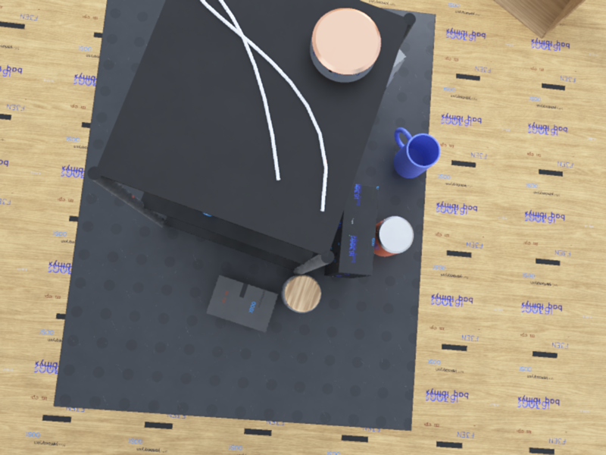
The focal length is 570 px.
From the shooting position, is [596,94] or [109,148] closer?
[109,148]

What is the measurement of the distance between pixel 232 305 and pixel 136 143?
1.694ft

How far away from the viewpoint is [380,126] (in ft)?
4.139

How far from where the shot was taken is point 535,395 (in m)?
2.126

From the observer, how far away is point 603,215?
2227 millimetres

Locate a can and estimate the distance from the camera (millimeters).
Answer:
(345, 45), 688 millimeters

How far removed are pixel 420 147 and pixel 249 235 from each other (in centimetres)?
48.4

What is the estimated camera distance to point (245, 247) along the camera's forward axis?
1200mm

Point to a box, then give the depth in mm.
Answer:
[242,303], 1134 mm

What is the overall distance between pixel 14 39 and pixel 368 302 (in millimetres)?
1746

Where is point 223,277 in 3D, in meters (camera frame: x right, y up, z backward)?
(-0.160, -0.101, -1.137)

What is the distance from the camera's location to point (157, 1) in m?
1.252

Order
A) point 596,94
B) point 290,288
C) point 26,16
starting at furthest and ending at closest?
1. point 596,94
2. point 26,16
3. point 290,288

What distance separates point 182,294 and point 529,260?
1.501 m

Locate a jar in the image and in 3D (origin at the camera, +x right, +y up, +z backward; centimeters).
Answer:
(301, 293), at (-0.4, -12.9, -110.1)

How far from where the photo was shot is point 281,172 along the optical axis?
700 mm

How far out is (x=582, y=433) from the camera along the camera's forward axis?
2124mm

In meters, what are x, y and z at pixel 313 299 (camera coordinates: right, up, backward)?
(0.020, -0.139, -1.102)

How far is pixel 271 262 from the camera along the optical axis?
1201mm

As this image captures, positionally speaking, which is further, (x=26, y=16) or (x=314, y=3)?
(x=26, y=16)
